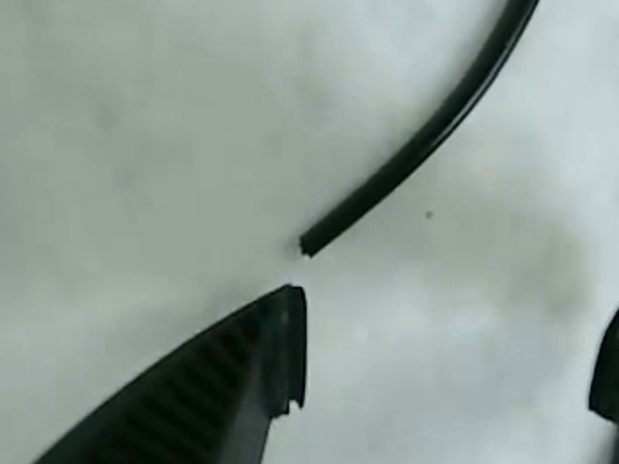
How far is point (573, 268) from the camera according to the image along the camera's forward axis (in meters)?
0.126

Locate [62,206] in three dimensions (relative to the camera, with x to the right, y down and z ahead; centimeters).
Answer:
(-3.9, -0.4, 13.1)

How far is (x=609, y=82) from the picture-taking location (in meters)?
0.117

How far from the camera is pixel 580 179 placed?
0.122m

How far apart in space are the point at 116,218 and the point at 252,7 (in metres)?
0.040

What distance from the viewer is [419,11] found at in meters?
0.117

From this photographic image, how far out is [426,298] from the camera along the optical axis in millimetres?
130

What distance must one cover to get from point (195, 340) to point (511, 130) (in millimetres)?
57

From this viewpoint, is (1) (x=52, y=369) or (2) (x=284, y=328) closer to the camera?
(2) (x=284, y=328)

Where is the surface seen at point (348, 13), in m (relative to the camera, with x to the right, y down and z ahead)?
(0.006, -0.033, 0.118)

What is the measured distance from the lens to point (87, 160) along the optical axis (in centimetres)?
12.9

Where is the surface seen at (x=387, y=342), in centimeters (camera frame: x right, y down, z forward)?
(1.3, 1.9, 13.3)

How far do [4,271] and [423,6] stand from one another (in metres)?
0.080

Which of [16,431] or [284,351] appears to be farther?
[16,431]

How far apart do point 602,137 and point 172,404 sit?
0.242ft

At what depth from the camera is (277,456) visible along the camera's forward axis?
14.1 cm

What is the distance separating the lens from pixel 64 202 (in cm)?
13.1

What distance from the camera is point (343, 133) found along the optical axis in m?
0.124

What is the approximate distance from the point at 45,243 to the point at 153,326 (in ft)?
0.072

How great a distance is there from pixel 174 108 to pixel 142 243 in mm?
23

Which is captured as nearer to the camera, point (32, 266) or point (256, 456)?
point (256, 456)
